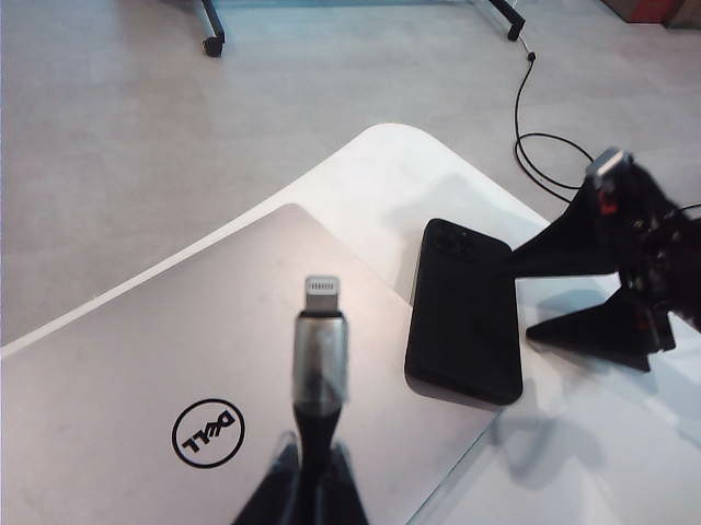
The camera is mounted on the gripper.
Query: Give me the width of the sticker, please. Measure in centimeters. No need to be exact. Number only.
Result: 4
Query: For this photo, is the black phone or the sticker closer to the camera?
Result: sticker
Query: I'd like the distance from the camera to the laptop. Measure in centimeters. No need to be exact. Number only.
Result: 31
